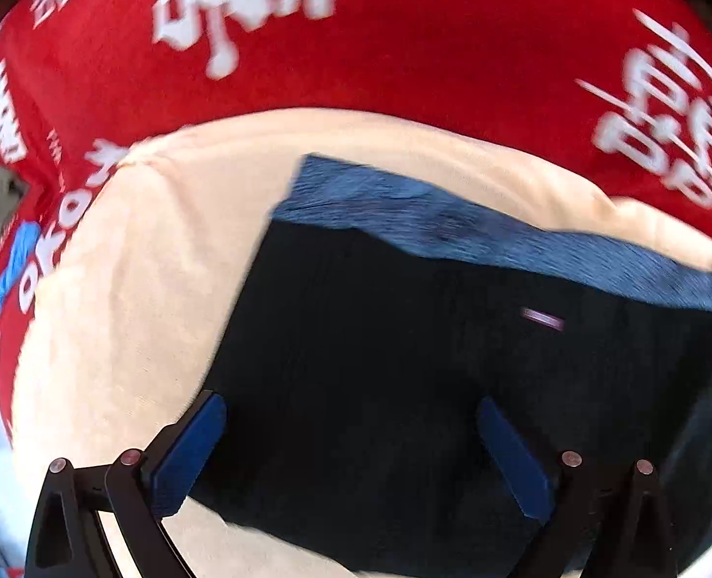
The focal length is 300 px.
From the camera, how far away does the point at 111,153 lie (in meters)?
0.31

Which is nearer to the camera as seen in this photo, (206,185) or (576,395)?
(576,395)

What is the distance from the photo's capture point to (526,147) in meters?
0.20

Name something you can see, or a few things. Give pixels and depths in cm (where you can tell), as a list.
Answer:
- red cloth [396,60]: 17.5 cm
- lighter blue denim band [443,216]
- cream cloth [140,276]: 18.2 cm
- pants [396,389]: 12.6 cm

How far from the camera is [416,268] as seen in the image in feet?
0.49

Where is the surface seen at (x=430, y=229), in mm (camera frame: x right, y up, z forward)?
(40, 32, 156)

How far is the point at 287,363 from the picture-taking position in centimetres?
13.5

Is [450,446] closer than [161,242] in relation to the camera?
Yes

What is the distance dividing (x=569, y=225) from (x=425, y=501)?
0.19 metres

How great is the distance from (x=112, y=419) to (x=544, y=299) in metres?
0.28

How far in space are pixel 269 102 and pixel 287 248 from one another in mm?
166

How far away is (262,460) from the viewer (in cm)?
11.6

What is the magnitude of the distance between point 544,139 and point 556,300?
14.8 centimetres

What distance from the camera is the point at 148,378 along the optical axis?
0.15 meters

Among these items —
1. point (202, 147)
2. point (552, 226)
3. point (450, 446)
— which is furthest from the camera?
point (202, 147)

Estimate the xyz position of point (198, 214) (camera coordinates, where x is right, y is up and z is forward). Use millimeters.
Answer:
(-116, 57, 197)

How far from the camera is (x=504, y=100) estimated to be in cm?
17.7

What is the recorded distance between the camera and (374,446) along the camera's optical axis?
4.54 inches
